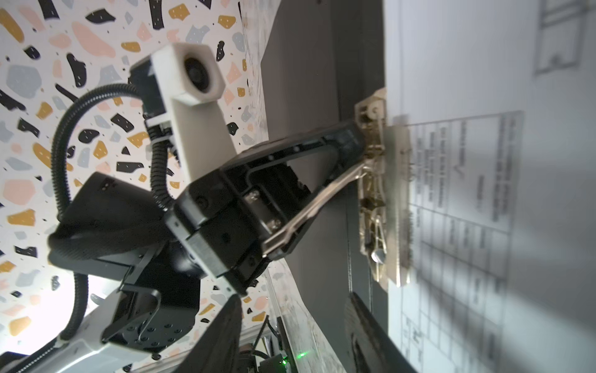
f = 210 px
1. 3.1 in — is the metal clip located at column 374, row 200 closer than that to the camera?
No.
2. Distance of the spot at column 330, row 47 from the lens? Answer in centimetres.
13 cm.
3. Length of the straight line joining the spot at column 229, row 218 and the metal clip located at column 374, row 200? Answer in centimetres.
8 cm.
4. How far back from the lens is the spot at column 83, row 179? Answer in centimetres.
50 cm.
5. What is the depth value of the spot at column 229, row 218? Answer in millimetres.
123 mm.
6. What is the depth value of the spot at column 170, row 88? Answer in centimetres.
12 cm.
